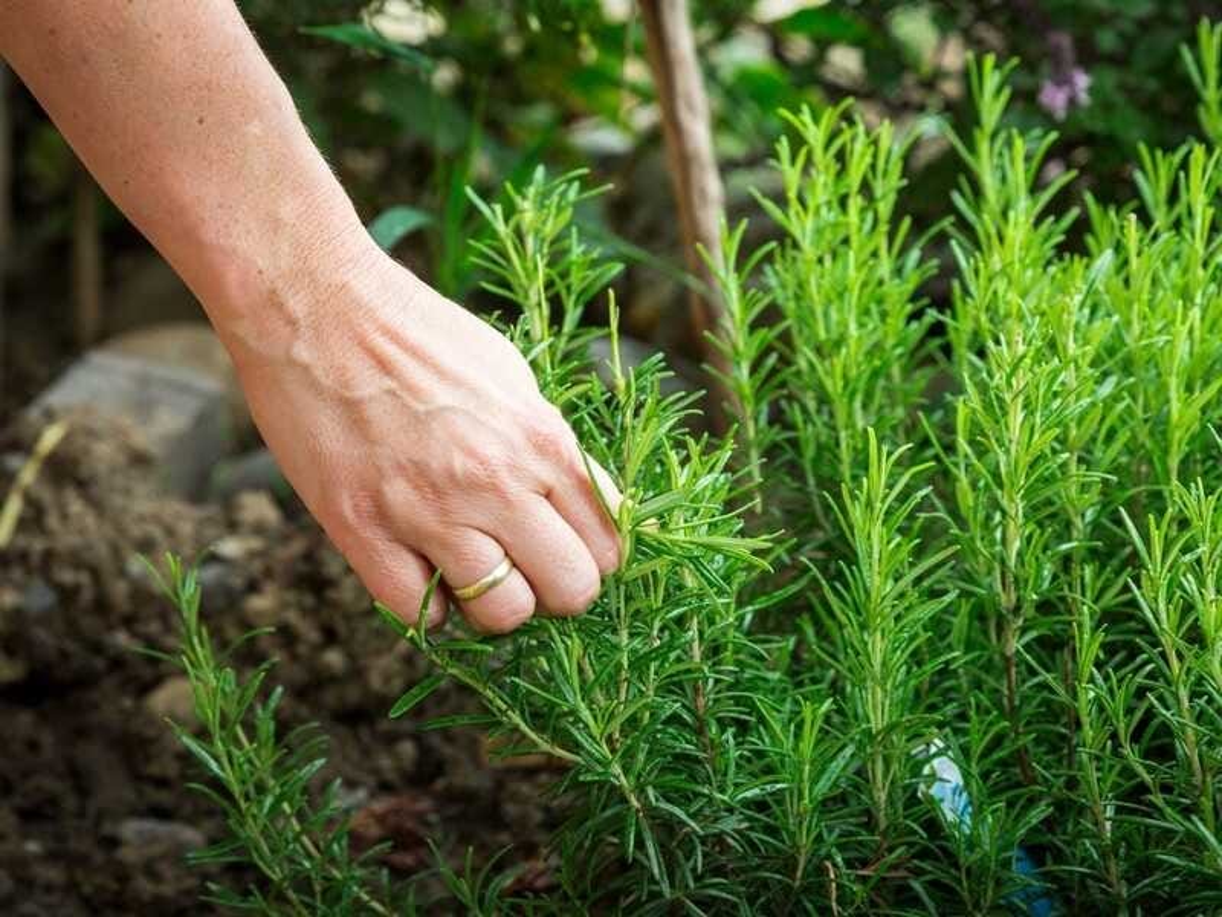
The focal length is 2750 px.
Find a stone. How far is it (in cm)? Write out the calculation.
Location: (150, 411)
Edges: (64, 372), (228, 448)
Apparent size = sqrt((228 - 64)^2 + (448 - 372)^2) = 181 px
True size: about 13.1 cm
Depth = focal length * true size / apparent size = 2750 * 13.1 / 181 = 199.0 cm
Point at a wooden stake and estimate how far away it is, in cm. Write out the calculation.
Location: (86, 260)
Edges: (83, 165), (87, 346)
Apparent size = sqrt((87 - 83)^2 + (346 - 165)^2) = 181 px
True size: about 15.6 cm
Depth = focal length * true size / apparent size = 2750 * 15.6 / 181 = 237.0 cm
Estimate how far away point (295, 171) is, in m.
0.970
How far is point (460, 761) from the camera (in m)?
1.461
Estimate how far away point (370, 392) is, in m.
0.956
